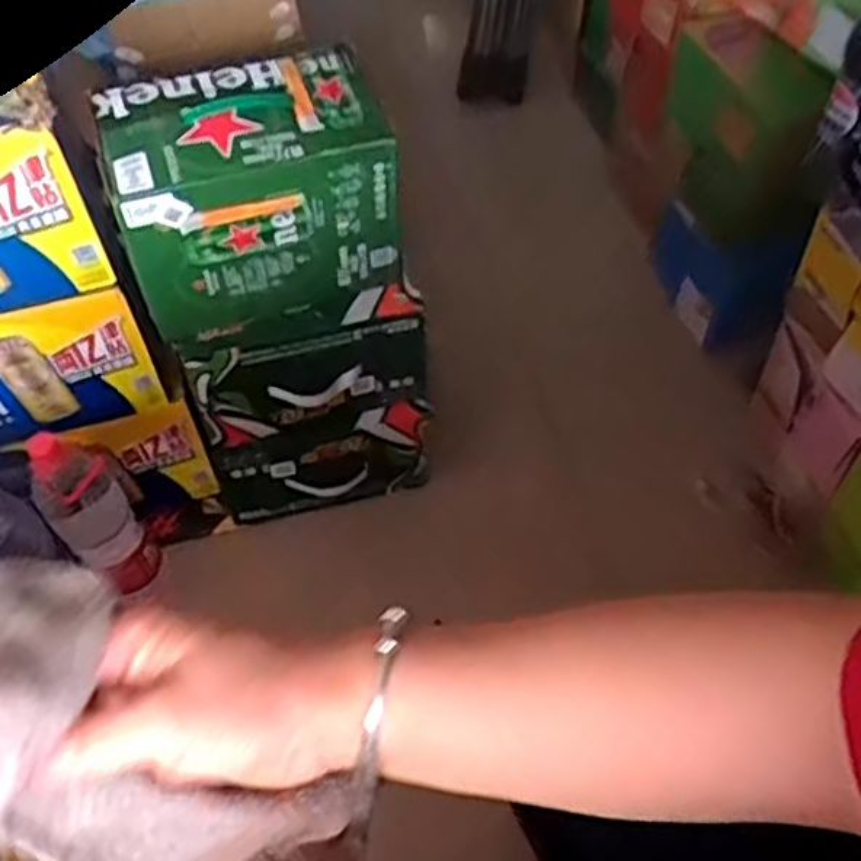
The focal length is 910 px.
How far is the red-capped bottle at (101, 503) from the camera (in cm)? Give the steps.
Edges: (45, 432), (128, 594)
Actual span ≈ 21.4 cm
Span in pixels = sqrt((128 - 45)^2 + (594 - 432)^2) = 182 px
Depth = focal length * actual span / span in pixels = 910 * 21.4 / 182 = 107.0 cm
